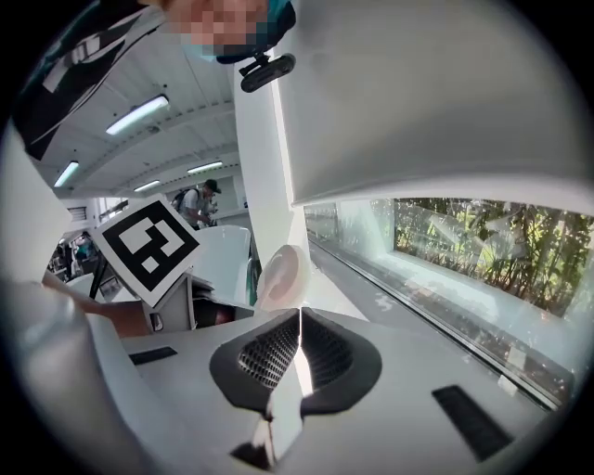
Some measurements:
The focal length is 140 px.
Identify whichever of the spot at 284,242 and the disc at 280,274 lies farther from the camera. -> The spot at 284,242.
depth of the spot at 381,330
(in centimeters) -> 6.1 centimeters.
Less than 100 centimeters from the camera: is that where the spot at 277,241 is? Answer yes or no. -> Yes.
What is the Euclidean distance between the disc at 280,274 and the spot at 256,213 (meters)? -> 0.334 meters.
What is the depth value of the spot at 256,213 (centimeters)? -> 49.9 centimeters.
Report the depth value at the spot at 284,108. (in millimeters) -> 389 millimeters.
